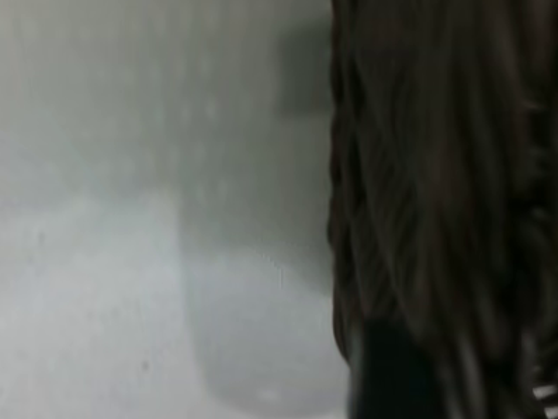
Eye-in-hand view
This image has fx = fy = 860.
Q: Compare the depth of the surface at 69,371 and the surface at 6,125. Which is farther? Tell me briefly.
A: The surface at 69,371 lies farther out.
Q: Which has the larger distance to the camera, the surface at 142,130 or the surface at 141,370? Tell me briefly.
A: The surface at 141,370 is further away.
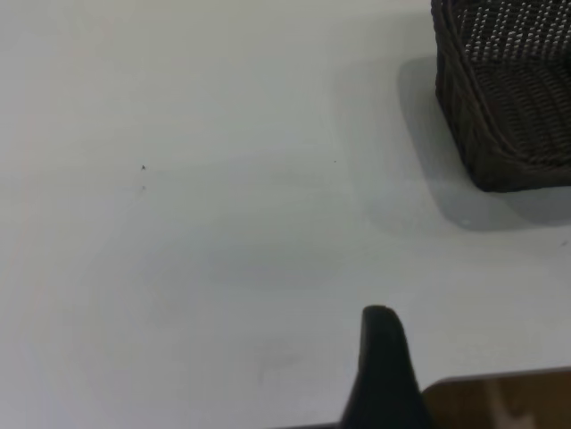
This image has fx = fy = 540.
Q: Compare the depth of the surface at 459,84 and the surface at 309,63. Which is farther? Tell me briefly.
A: The surface at 309,63 lies farther out.
